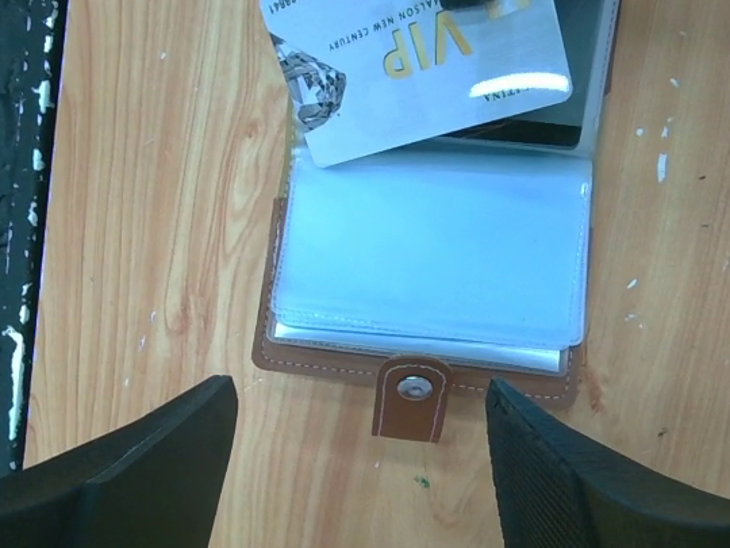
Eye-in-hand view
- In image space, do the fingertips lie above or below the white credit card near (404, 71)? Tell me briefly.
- The fingertips appear below the white credit card near (404, 71) in the shot.
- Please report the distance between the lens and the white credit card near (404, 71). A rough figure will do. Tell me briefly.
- I'd estimate 16 centimetres.
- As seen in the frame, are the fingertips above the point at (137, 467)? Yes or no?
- Yes.
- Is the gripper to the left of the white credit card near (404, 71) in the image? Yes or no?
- Yes
